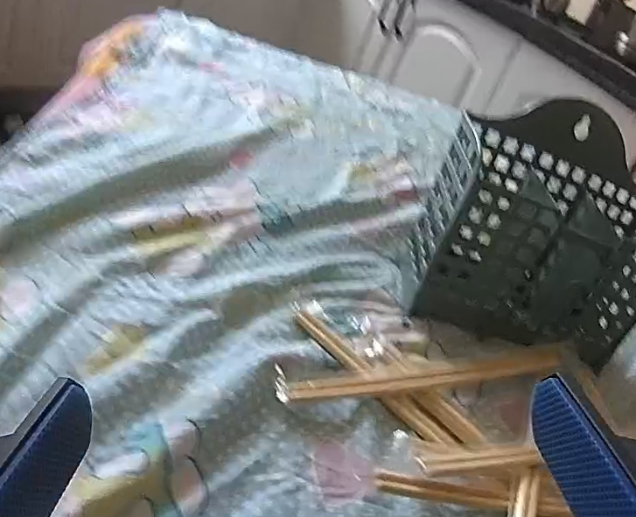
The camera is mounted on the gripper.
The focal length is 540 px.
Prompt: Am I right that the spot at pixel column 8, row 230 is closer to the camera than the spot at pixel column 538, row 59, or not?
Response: yes

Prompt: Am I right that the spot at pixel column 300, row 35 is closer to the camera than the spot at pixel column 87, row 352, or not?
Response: no

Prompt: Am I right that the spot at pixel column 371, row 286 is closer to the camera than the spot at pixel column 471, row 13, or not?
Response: yes

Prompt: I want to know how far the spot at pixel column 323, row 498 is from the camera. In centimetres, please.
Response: Looks like 22.5 cm.

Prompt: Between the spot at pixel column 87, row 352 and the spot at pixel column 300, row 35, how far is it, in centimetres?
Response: They're about 160.0 cm apart.

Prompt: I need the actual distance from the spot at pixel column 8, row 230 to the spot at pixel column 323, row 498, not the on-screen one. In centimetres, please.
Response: Just about 22.7 cm.

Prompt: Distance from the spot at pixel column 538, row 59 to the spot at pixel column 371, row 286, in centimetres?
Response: Approximately 83.9 cm.

